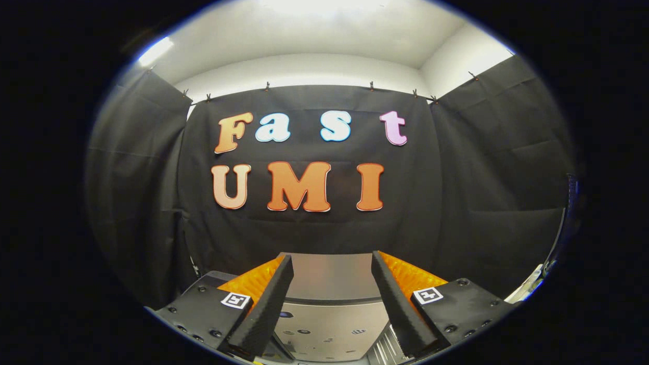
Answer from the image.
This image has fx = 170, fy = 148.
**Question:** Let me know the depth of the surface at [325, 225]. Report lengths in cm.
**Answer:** 89.1 cm

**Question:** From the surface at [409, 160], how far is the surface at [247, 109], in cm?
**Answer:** 113.6 cm

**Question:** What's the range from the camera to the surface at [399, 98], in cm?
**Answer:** 98.4 cm

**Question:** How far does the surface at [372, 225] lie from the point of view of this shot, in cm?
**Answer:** 87.7 cm

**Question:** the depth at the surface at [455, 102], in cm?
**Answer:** 80.4 cm

